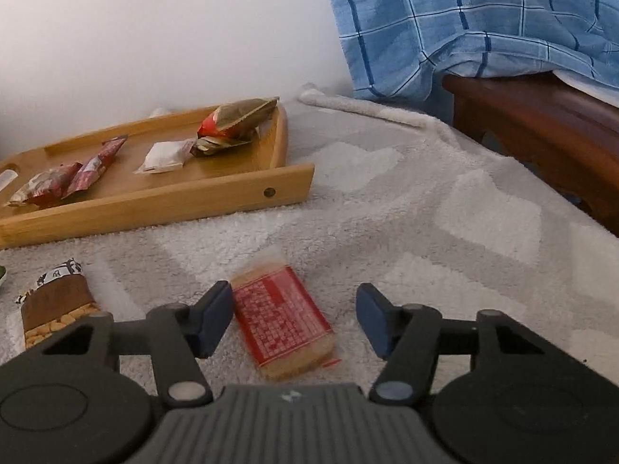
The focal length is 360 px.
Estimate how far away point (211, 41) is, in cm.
58.0
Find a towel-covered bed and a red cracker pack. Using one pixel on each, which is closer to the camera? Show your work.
Towel-covered bed: at (440, 205), depth ≈ 22.0 cm
Red cracker pack: at (282, 319), depth ≈ 15.3 cm
Compare the depths: 15.3 < 22.0
Closer: red cracker pack
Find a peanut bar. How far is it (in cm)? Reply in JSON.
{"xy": [58, 310], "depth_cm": 15.7}
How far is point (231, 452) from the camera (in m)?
0.042
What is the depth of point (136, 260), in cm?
20.6
